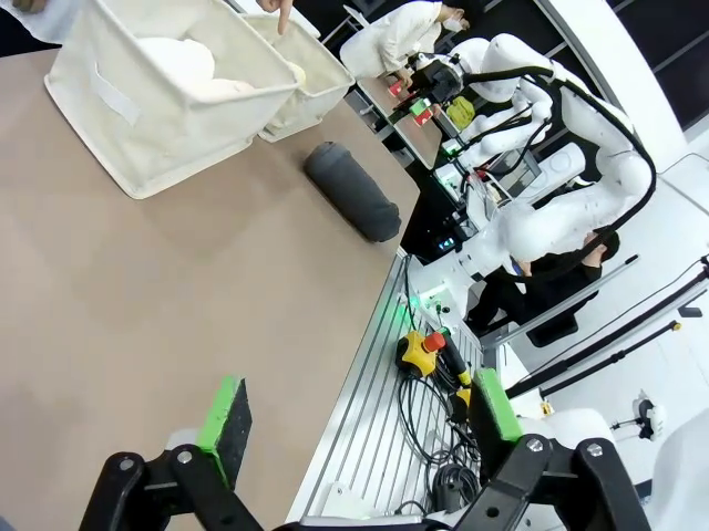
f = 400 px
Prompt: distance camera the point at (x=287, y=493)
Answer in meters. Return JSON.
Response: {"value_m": 0.332}

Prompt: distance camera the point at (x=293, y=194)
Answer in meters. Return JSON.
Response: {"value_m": 0.622}

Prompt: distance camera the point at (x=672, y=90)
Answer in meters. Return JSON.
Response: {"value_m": 2.919}

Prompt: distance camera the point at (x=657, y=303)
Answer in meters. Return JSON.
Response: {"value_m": 0.583}

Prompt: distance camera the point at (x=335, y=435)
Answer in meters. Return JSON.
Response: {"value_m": 0.606}

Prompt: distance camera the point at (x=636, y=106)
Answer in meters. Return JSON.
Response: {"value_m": 3.144}

